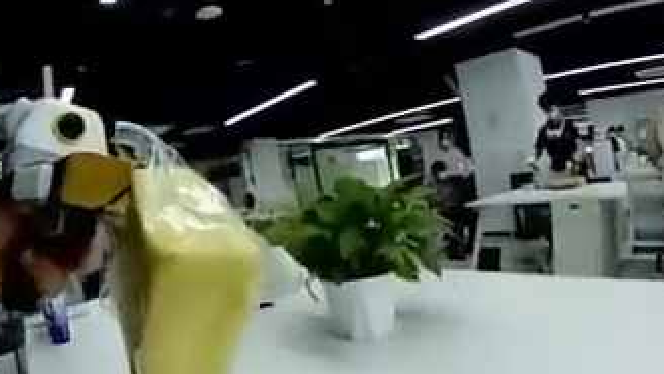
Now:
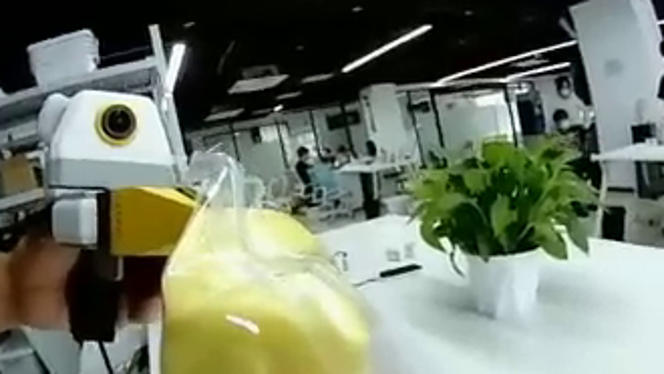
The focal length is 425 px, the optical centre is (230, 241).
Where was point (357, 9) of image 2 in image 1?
[244, 63]
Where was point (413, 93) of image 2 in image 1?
[294, 147]
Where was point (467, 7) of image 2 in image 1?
[352, 64]
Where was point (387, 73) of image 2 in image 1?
[269, 127]
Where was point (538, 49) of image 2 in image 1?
[421, 105]
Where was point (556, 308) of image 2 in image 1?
[415, 327]
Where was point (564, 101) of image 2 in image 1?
[444, 153]
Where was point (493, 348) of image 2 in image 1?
[348, 361]
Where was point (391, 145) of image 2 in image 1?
[269, 197]
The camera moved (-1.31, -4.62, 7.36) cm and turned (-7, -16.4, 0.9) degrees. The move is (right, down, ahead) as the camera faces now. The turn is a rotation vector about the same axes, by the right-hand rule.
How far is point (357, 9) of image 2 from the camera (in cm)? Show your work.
Match in image 1: (244, 63)
Lens distortion: too large to triangulate
Depth by eye ≈ 391.8 cm
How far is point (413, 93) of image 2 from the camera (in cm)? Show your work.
Match in image 1: (294, 147)
Lens distortion: too large to triangulate
Depth by eye ≈ 513.2 cm
